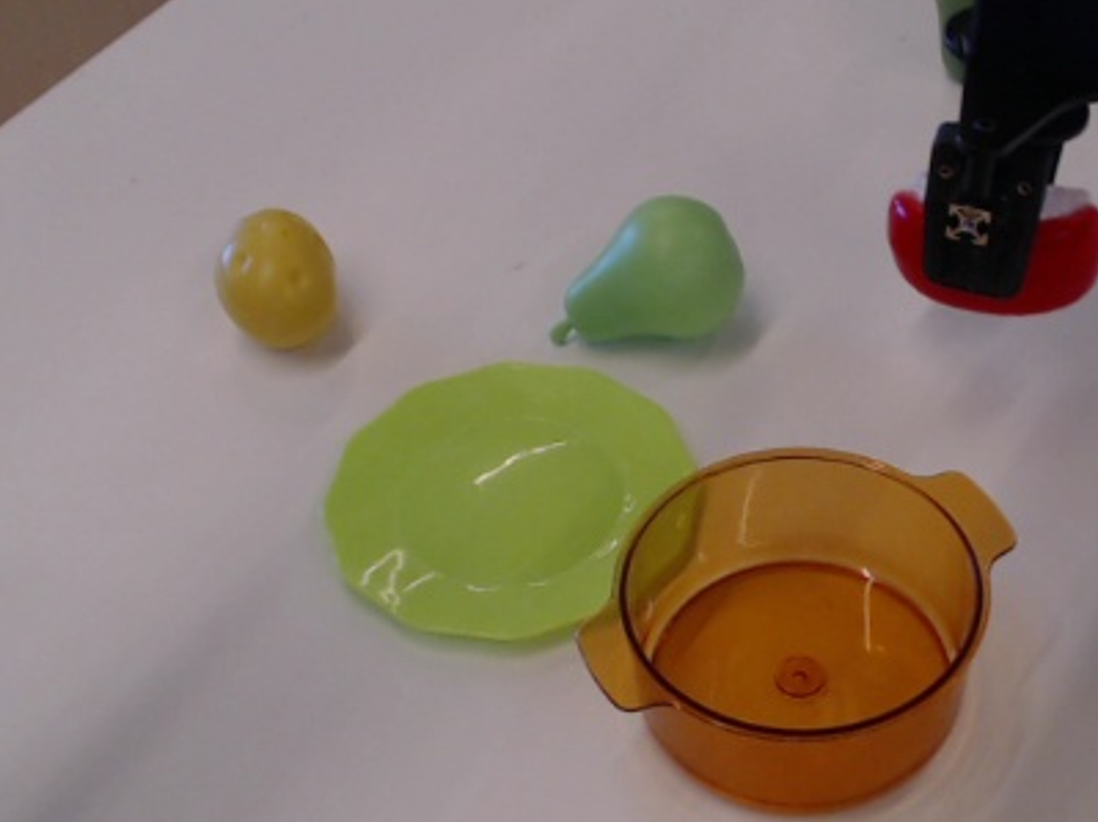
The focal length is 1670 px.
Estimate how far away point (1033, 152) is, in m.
0.409
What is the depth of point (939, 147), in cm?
41.0
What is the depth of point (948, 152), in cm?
40.8
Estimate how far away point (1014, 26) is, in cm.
40.2
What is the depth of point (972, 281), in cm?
44.1
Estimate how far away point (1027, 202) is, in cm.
40.9
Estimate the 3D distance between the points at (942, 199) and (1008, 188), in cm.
1.7
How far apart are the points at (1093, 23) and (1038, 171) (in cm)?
3.6
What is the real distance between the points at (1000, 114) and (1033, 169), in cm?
1.8
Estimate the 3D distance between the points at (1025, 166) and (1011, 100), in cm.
1.6
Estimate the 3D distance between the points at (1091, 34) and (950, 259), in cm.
7.0
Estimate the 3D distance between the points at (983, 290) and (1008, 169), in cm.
4.5
